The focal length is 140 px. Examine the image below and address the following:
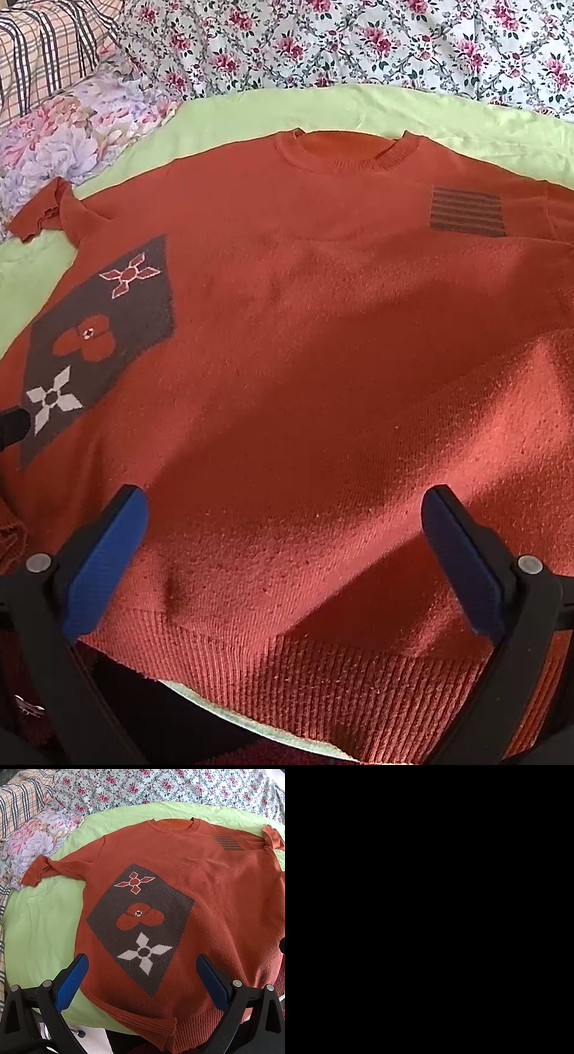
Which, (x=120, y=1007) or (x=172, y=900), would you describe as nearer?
(x=120, y=1007)

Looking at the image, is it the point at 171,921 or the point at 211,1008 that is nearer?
the point at 211,1008

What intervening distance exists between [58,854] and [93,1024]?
0.527m

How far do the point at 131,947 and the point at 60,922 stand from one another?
169 mm

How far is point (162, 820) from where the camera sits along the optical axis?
1.217 ft

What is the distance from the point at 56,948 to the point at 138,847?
29.5cm

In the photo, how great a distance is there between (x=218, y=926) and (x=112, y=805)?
2.068 ft

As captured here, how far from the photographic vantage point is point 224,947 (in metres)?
0.149

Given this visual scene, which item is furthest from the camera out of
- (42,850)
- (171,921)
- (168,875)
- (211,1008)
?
(42,850)

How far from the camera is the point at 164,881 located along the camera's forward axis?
24.1 cm

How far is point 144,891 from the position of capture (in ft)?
0.784

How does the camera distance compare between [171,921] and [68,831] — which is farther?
[68,831]

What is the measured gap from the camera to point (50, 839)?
39.0cm

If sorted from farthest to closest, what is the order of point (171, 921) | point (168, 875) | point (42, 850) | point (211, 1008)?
point (42, 850) > point (168, 875) > point (171, 921) > point (211, 1008)

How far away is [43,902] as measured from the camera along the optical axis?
0.296 metres

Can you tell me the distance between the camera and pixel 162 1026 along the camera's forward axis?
0.108 m

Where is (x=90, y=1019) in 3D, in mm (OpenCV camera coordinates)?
(-78, 161, 141)

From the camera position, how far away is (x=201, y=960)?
3.85 inches

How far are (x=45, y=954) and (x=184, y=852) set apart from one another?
0.377 metres

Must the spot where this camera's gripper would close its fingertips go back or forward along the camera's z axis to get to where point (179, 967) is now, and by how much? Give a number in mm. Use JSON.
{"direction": "forward", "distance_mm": 28}

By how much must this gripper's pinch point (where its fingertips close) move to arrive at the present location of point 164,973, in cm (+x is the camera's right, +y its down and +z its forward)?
(2.7, 3.9, 2.7)

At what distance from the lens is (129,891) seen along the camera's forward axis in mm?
245

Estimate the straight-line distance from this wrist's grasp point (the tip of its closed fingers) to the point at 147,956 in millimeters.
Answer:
48

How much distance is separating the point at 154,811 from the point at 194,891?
424 millimetres

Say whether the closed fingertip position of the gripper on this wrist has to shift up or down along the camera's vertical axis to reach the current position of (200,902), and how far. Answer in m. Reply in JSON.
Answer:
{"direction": "up", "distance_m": 0.054}

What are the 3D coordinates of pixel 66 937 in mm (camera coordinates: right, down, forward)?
(-143, 48, 219)

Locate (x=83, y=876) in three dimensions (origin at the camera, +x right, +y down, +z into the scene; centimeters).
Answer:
(-14.0, -8.5, 29.4)
